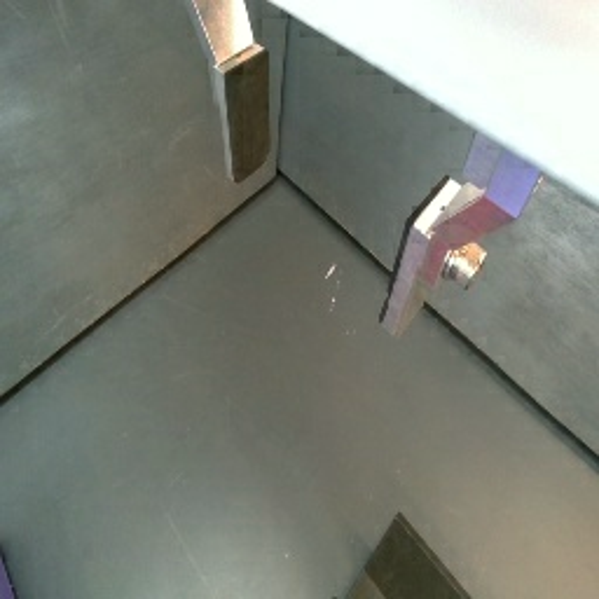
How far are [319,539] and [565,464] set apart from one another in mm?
199

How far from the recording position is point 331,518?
267 millimetres

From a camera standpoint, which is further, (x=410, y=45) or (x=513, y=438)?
(x=513, y=438)

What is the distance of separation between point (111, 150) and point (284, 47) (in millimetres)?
182

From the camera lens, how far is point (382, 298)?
0.359 m

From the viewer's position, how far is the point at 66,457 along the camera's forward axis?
11.22 inches

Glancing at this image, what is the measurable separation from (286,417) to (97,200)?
0.225m

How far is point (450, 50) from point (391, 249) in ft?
0.993

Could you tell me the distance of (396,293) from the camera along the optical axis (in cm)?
12.8

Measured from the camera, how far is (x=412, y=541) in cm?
22.7

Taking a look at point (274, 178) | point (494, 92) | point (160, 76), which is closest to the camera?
point (494, 92)

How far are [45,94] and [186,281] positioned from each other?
0.166 meters

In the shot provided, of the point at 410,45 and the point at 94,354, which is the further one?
the point at 94,354

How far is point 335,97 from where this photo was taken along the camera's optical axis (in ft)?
1.134

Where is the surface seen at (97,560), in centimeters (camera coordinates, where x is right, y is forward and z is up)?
(-13.6, 25.3, -13.5)

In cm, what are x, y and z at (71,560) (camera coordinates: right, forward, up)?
(-15.4, 25.2, -13.5)

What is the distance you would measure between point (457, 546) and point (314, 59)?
0.329 metres

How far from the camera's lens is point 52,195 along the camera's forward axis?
313 mm

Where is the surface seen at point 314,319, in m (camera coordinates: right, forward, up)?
(0.021, 0.347, -0.012)

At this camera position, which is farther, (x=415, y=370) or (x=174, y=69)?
(x=174, y=69)

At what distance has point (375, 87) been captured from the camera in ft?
1.034

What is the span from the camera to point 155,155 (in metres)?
0.358

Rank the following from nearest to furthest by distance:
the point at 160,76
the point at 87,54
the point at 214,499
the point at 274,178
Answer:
the point at 214,499 → the point at 87,54 → the point at 160,76 → the point at 274,178
